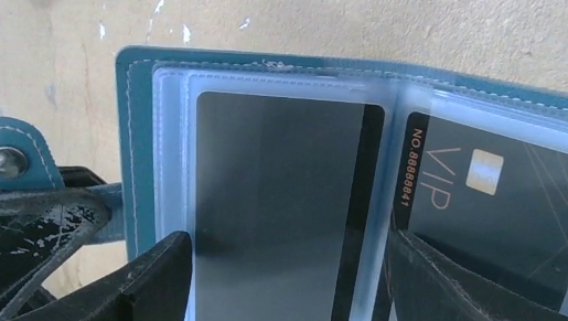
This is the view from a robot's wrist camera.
Input: Taking pixel column 103, row 169 as the reference, how far behind it is pixel column 1, row 103 in depth in centimetres? Tell me briefly.
Output: My estimate is 8.9 cm.
Input: Where along the depth axis is pixel column 364, row 287, counting from the camera in centimetres? Tell me briefly.
Output: Pixel column 364, row 287 sits about 15.6 cm away.
Input: Pixel column 406, row 130: less than 20 cm from camera? Return a boolean.
Output: true
